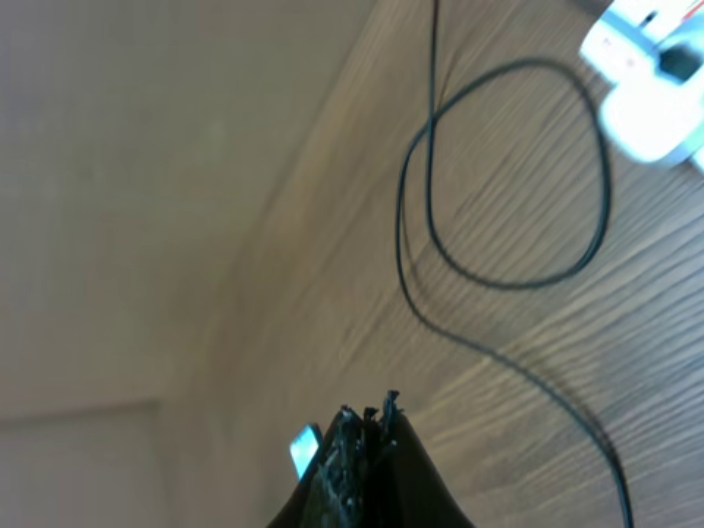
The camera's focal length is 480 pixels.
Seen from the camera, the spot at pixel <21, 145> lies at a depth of 52.2cm.
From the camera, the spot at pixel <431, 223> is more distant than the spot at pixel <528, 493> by 8.5cm.
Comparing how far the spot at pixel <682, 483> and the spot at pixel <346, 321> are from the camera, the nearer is the spot at pixel <682, 483>.
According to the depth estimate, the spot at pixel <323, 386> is 58.5cm from the camera.
